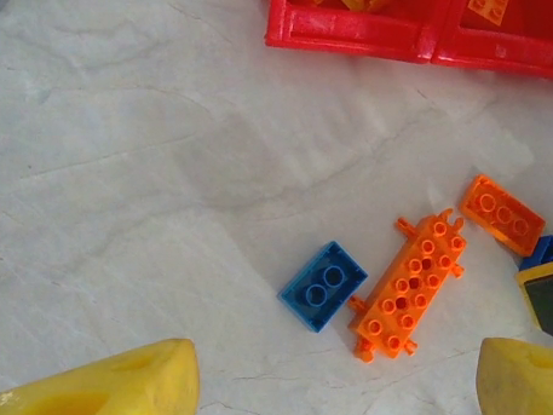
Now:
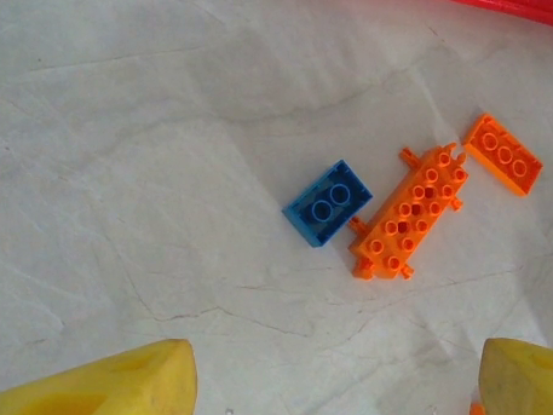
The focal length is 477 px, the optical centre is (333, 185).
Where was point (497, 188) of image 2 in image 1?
[500, 248]
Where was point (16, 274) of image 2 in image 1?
[12, 385]
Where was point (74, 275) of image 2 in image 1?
hidden
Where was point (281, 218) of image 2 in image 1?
[276, 303]
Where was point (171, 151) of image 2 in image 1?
[162, 245]
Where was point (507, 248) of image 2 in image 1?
[515, 311]
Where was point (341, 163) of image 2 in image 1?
[333, 245]
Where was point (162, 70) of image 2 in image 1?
[150, 164]
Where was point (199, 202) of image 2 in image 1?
[192, 294]
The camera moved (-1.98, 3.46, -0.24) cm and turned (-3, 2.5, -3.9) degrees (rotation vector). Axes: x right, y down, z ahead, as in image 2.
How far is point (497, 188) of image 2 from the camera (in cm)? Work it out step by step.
Same point in image 1: (500, 248)
Lens distortion: small
Without the rotation = (500, 248) rotated by (3, -2.5, 3.9) degrees = (472, 232)
Disparity in y = 232 - 188 = 44 px
Pixels from centre = 232 - 185 = 47 px
Depth = (focal length * move down - pixels from centre * move ahead) / disparity = (477 * 3.46 - 47 * (-0.24)) / 44 = (1650.42 - (-11.28)) / 44 = 1661.7 / 44 = 37.8 cm
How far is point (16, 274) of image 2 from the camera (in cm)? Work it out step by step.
Same point in image 1: (12, 385)
Lens distortion: small
Without the rotation = (12, 385) rotated by (3, -2.5, 3.9) degrees = (-25, 339)
Disparity in y = 339 - 274 = 65 px
Pixels from centre = 339 - 185 = 154 px
Depth = (focal length * move down - pixels from centre * move ahead) / disparity = (477 * 3.46 - 154 * (-0.24)) / 65 = (1650.42 - (-36.96)) / 65 = 1687.38 / 65 = 26.0 cm
